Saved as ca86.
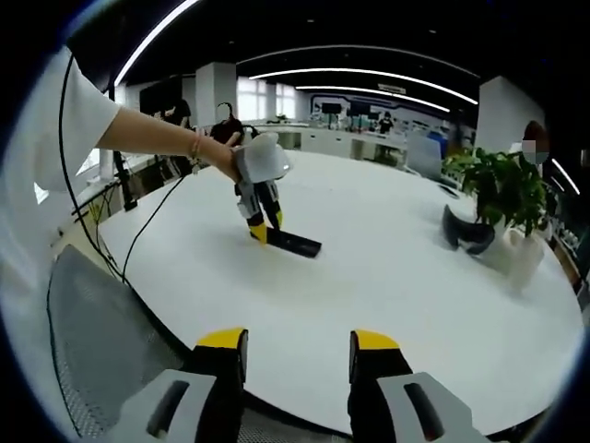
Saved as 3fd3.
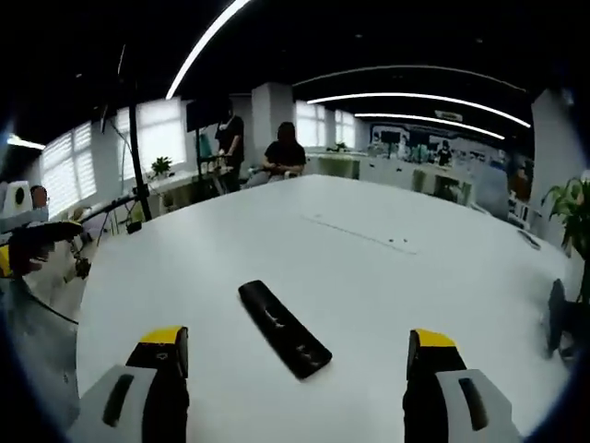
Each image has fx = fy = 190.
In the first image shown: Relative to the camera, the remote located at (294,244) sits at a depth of 15.0 in.
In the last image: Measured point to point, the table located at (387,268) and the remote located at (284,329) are 7.9 in apart.
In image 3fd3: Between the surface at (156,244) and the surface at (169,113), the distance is 149.7 in.
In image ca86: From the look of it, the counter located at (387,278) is 12.5 in from the camera.
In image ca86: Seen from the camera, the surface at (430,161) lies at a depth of 54.5 in.
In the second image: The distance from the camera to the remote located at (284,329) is 7.5 in.
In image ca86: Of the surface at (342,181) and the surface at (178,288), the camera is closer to the surface at (178,288).
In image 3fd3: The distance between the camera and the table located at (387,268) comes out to 11.7 in.
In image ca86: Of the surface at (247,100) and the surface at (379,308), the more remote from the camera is the surface at (247,100).
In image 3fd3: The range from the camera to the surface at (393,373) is 5.5 in.
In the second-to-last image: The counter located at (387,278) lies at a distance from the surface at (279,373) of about 9.4 in.
